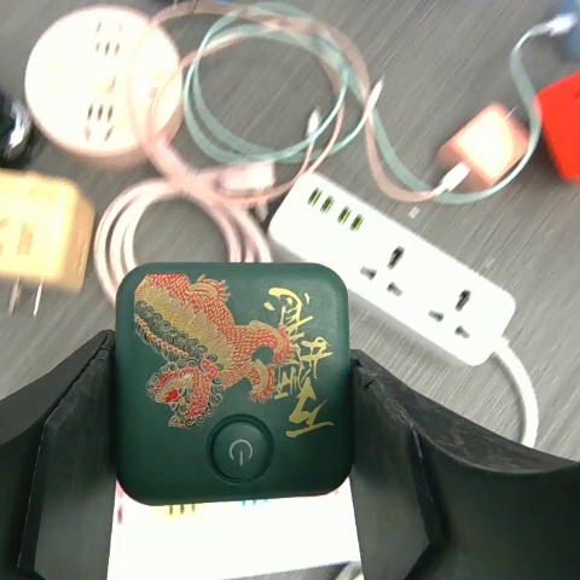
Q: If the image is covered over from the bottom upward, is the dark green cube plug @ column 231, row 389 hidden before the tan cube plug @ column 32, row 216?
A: Yes
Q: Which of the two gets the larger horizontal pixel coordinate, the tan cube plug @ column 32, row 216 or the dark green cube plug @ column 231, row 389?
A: The dark green cube plug
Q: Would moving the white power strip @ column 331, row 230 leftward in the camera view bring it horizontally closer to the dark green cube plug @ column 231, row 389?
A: Yes
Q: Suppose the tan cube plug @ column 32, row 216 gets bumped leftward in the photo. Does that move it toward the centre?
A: No
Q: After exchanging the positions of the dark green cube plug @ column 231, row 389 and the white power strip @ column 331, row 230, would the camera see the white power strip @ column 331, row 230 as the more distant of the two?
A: No
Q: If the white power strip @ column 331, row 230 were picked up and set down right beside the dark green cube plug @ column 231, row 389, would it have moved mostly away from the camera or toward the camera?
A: Toward the camera
